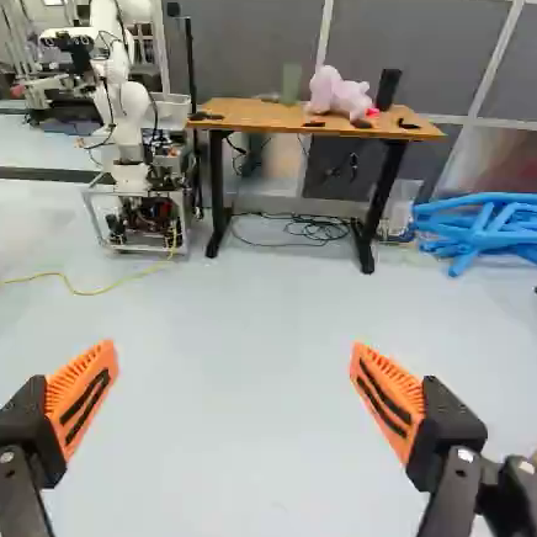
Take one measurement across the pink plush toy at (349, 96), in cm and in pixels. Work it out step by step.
Actual span: about 26.8 cm
Endpoints: (310, 87), (371, 101)
Span in pixels = sqrt((371 - 310)^2 + (101 - 87)^2) = 63 px
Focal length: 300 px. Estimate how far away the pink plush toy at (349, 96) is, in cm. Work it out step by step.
Distance from the camera = focal length * actual span / span in pixels = 300 * 26.8 / 63 = 127.6 cm
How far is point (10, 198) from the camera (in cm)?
224.9
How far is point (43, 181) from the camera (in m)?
2.50
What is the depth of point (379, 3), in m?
1.28
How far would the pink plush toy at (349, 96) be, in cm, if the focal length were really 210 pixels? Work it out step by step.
Distance from the camera = focal length * actual span / span in pixels = 210 * 26.8 / 63 = 89.3 cm
